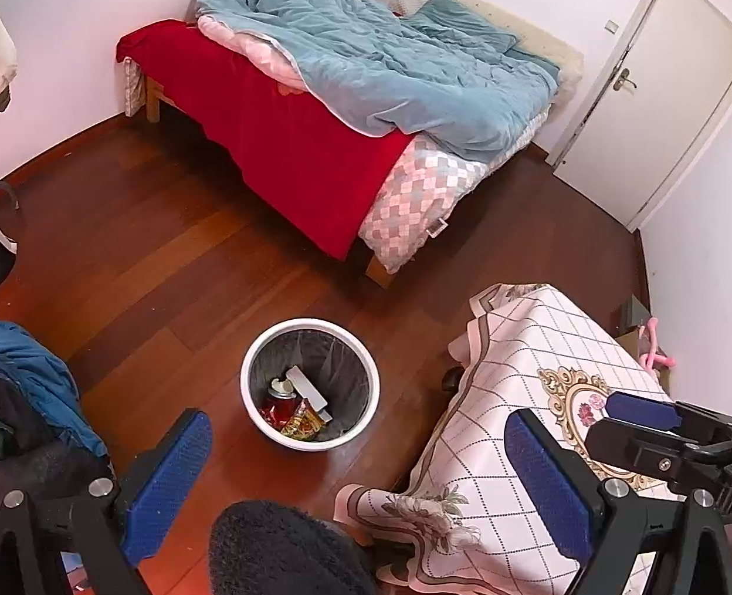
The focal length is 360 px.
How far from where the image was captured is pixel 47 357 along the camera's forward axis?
53.5 centimetres

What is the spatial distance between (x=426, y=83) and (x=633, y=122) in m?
2.106

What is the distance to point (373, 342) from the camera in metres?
1.035

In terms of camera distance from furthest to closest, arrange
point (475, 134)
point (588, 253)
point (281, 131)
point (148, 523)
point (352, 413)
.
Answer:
point (588, 253)
point (281, 131)
point (475, 134)
point (352, 413)
point (148, 523)

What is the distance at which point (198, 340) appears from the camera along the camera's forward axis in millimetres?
879

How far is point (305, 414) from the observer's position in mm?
744

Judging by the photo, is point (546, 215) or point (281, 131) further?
point (546, 215)

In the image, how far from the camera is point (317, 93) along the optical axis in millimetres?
796

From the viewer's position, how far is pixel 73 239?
0.912 meters

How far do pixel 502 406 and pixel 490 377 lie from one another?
4.24 inches

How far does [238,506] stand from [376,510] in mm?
231

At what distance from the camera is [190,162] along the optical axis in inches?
49.67

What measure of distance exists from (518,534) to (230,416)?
0.674 meters

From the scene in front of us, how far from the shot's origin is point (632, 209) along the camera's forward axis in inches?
85.06

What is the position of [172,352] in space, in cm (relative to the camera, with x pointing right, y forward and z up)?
(-50.2, 83.4, -14.0)

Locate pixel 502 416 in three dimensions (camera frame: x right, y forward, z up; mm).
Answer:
(207, 496, -178)

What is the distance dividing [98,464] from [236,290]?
0.626m

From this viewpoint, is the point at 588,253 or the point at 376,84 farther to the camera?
the point at 588,253

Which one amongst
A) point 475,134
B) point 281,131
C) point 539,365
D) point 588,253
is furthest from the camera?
point 588,253

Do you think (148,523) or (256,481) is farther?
(256,481)

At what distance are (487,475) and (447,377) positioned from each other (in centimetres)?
58.5

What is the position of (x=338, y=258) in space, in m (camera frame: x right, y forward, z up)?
(-0.082, 1.060, 0.115)

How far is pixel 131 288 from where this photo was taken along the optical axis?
0.895 meters
